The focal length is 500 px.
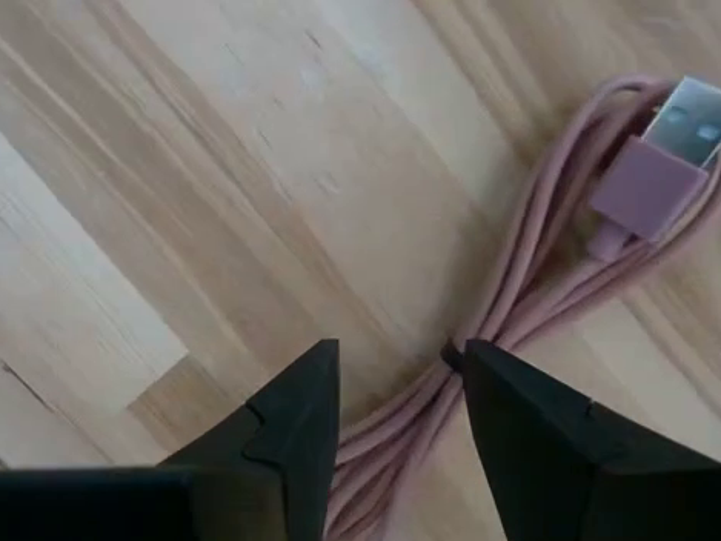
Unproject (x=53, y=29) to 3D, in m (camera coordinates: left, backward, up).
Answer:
(0.081, -0.130, 0.063)

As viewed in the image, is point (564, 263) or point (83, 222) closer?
point (564, 263)

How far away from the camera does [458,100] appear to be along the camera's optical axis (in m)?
0.112

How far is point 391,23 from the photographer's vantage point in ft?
0.366

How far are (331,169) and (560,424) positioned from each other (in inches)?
3.13

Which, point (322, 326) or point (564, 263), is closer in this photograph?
point (564, 263)

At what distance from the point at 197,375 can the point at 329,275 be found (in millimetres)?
52

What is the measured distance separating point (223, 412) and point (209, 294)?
36mm

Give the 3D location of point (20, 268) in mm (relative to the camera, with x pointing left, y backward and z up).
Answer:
(103, -149, 1)

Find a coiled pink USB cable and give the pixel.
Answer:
(535, 258)

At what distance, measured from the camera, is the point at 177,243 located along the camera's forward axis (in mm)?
136

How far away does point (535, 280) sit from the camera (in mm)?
111

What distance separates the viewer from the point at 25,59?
0.133 metres

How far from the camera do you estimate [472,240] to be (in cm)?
11.9

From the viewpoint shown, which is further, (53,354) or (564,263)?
(53,354)

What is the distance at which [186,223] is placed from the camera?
0.440 ft

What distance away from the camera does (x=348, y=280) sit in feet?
0.420

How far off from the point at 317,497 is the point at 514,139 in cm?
8.4
